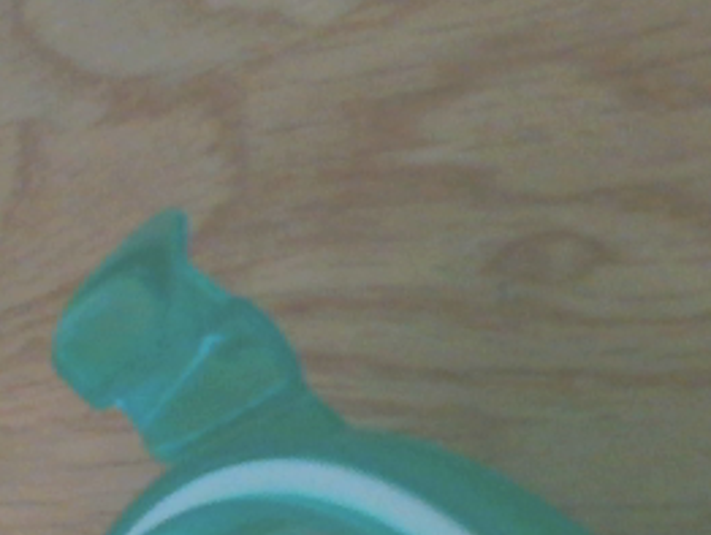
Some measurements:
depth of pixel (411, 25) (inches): 7.5
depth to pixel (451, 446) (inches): 7.2
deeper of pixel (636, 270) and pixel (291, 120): pixel (291, 120)
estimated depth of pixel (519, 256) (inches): 7.0
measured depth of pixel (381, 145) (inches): 7.6
